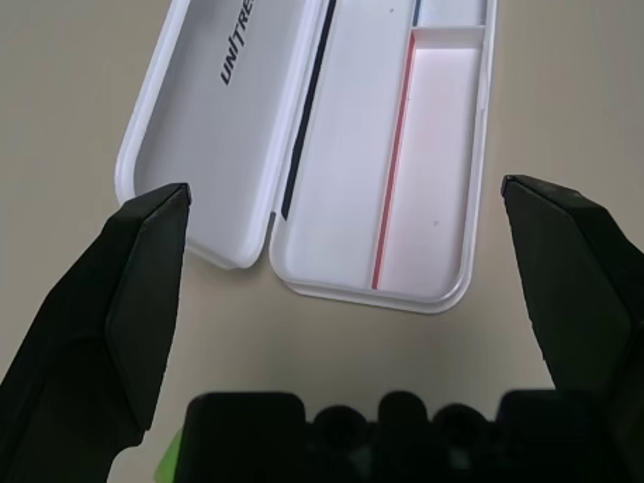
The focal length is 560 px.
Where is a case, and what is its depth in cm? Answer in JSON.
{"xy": [314, 95], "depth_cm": 28.3}
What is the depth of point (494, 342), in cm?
21.9
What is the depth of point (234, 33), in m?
0.24
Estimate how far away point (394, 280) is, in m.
0.24
